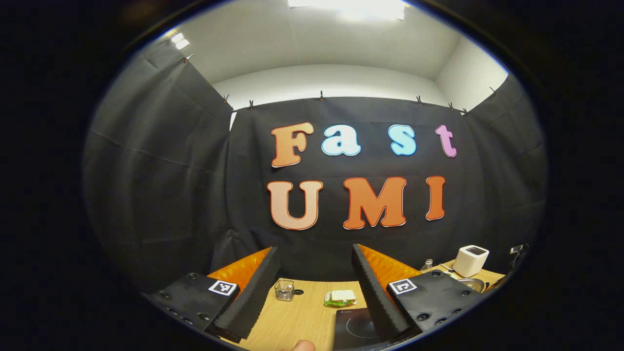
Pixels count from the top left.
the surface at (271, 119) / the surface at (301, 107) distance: 23 cm.
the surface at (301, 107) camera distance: 101 cm.
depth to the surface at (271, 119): 103 cm.
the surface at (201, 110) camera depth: 66 cm.
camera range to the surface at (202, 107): 67 cm.
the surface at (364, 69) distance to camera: 179 cm.
